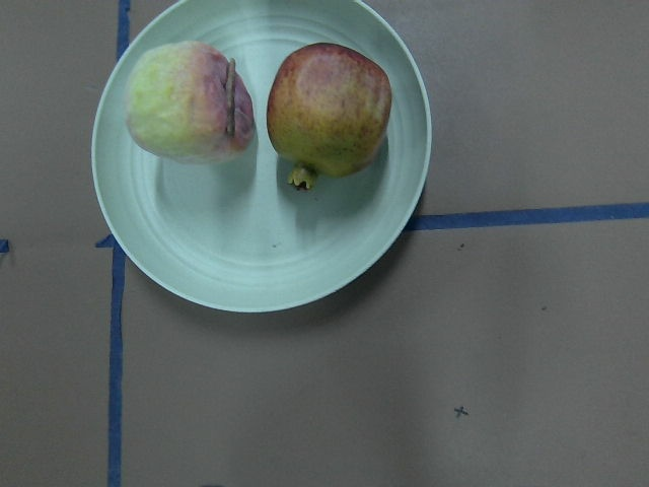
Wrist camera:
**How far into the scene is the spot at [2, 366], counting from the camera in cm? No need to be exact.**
35 cm.

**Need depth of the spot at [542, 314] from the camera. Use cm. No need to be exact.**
31 cm.

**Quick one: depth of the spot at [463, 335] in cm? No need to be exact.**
31 cm.

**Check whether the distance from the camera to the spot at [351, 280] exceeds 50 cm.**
Nope.

